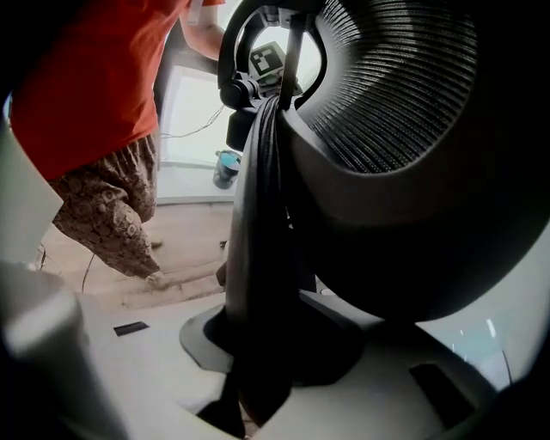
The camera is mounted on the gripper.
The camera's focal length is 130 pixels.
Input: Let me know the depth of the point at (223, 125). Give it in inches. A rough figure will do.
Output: 34 inches
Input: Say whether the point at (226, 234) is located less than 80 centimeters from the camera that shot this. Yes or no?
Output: no
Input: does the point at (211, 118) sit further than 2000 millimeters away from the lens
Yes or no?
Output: no
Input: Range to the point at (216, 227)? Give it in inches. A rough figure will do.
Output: 40 inches
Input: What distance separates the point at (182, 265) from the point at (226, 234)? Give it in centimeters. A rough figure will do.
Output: 42 centimeters
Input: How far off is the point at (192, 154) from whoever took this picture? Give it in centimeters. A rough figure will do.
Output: 96 centimeters
